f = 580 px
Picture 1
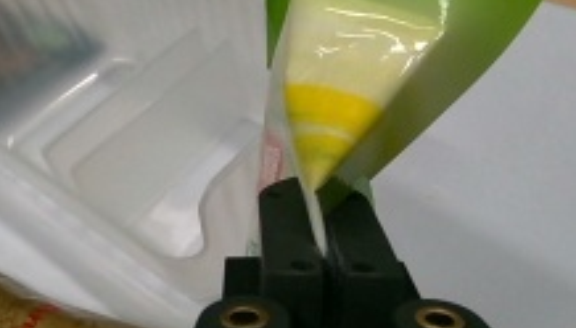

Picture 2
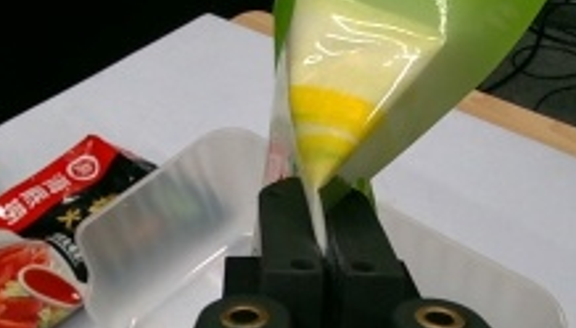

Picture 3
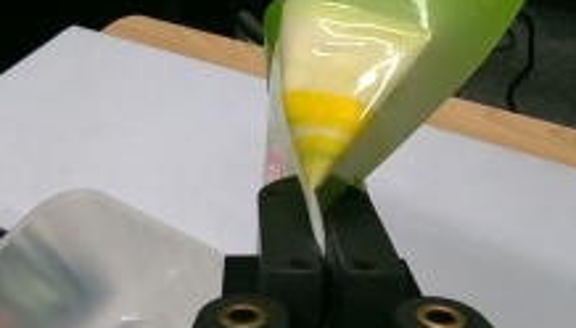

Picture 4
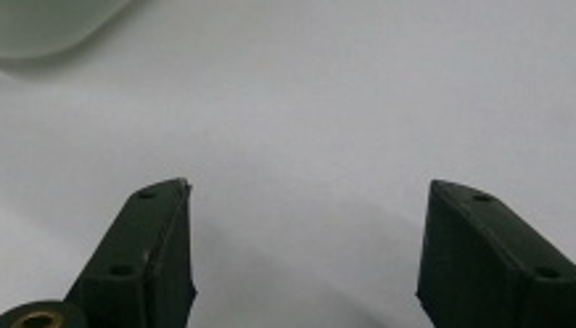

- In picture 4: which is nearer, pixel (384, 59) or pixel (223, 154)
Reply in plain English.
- Pixel (223, 154) is closer to the camera.
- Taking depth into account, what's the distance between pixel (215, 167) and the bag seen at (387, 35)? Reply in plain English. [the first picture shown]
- It comes to 26.6 centimetres.
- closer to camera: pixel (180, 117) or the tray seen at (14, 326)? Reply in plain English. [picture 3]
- The tray seen at (14, 326) is nearer.
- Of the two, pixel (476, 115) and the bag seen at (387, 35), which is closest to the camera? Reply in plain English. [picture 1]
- Looks like the bag seen at (387, 35).
